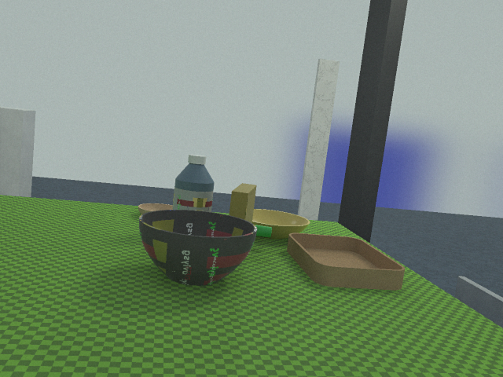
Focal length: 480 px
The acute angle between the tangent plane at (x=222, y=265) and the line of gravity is 30 degrees.
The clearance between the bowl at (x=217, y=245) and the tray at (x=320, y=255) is 96 millimeters.
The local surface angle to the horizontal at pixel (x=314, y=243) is 90 degrees.
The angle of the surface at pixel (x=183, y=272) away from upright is 39 degrees.
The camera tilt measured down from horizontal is 8 degrees.
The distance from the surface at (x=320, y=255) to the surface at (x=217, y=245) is 287 millimeters.
